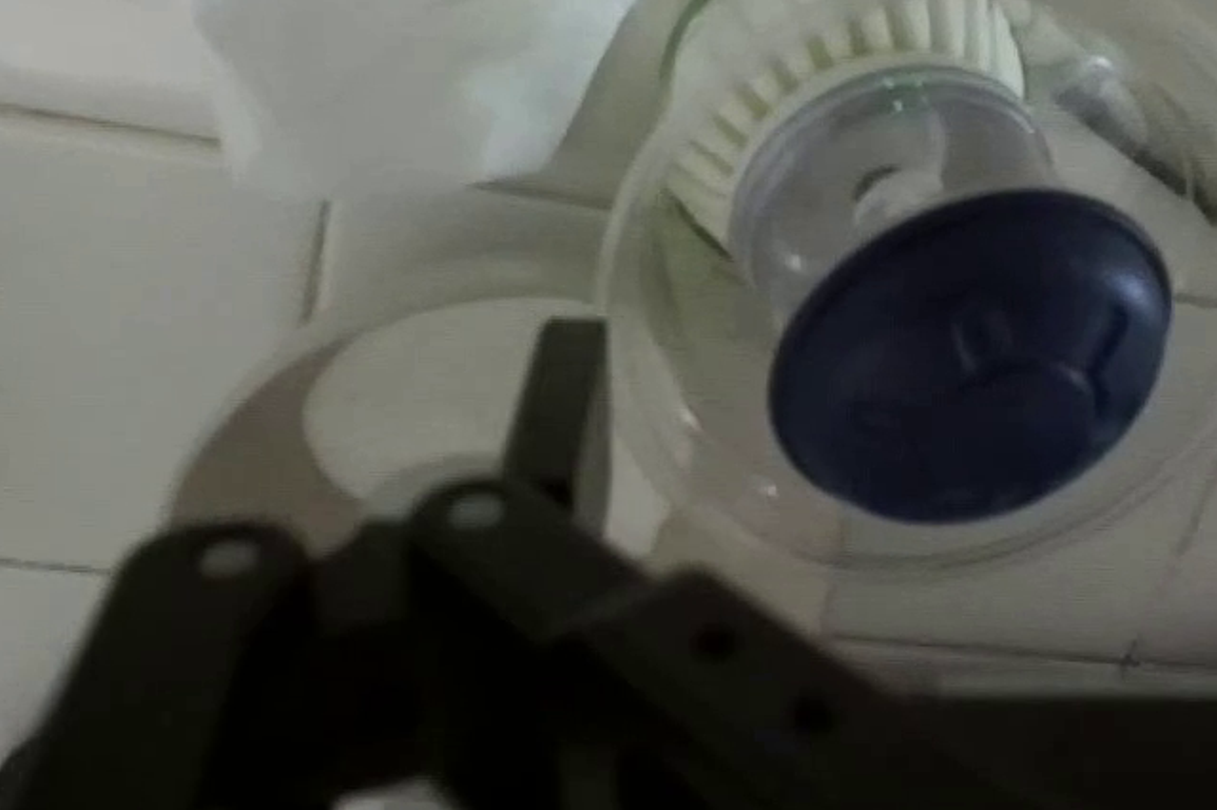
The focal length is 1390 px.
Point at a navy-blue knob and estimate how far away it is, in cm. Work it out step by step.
Location: (976, 339)
Opposite edges: (786, 453), (1163, 264)
Size in pixels = √((1163 - 786)² + (453 - 264)²) = 422 px
Physical size ≈ 5.8 cm
Depth = focal length · physical size / size in pixels = 1390 · 5.8 / 422 = 19.1 cm
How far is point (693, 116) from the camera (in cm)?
22.4
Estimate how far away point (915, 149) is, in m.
0.202
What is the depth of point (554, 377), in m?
0.140
